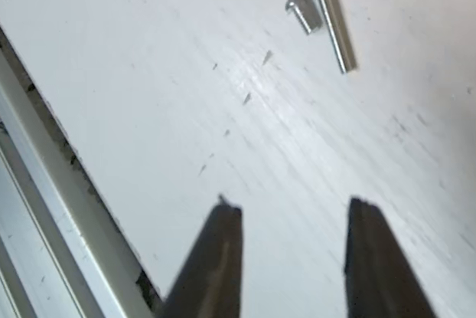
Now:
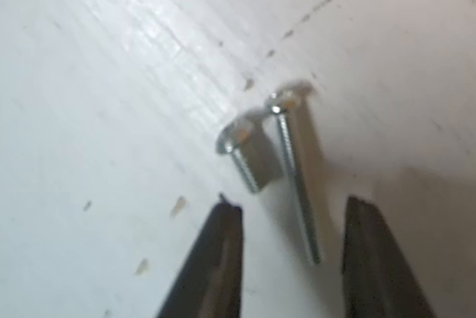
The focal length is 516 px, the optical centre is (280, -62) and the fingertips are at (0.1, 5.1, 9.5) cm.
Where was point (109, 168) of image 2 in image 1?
[226, 41]
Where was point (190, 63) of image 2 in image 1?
out of view
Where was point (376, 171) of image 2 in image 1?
[380, 14]
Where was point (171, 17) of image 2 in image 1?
out of view
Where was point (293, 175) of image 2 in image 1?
[330, 21]
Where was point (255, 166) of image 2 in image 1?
[308, 17]
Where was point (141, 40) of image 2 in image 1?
out of view
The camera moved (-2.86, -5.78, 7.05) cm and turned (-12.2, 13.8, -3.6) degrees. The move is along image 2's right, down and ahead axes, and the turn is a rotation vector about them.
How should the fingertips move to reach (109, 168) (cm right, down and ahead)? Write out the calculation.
Match in image 1: (226, 41)
Lens distortion: small
Without the rotation = (226, 41) rotated by (12.2, -13.8, 3.6) degrees = (93, -76)
Disparity in y = -76 - 168 = -244 px
Pixels from centre = -76 - (-62) = -14 px
Depth = (focal length * move down - pixels from centre * move ahead) / disparity = (516 * (-5.78) - (-14) * 7.05) / (-244) = (-2982.48 - (-98.7)) / (-244) = -2883.78 / (-244) = 11.8 cm
Right of the camera ~ -3.9 cm
Down from the camera ~ 4.9 cm
From the fingertips = (right, down, depth) - fingertips = (-3.9, 4.9, 11.8) - (0.1, 5.1, 9.5) = (-4.0, -0.2, 2.3) cm
If I closed now, would that point be between the fingertips? no
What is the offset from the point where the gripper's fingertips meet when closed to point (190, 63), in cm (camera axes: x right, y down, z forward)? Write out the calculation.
Match in image 1: out of view, so can't triangulate
Depth ~ 11.6 cm
Right of the camera ~ -2.0 cm
Down from the camera ~ 2.6 cm
From the fingertips = (right, down, depth) - fingertips = (-2.0, 2.6, 11.6) - (0.1, 5.1, 9.5) = (-2.1, -2.5, 2.1) cm
If I closed now, would that point be between the fingertips? no
